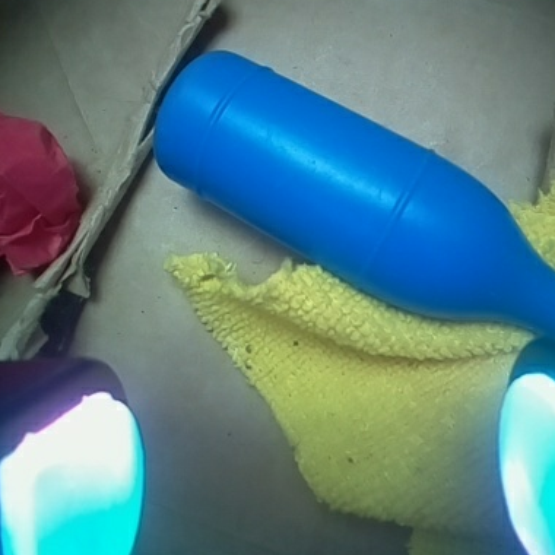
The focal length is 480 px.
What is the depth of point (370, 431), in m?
0.11
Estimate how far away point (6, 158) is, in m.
0.11
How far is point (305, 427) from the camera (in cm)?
11.5
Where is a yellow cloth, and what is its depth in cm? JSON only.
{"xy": [381, 395], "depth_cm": 11.2}
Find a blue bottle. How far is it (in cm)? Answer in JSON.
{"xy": [362, 200], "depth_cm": 10.0}
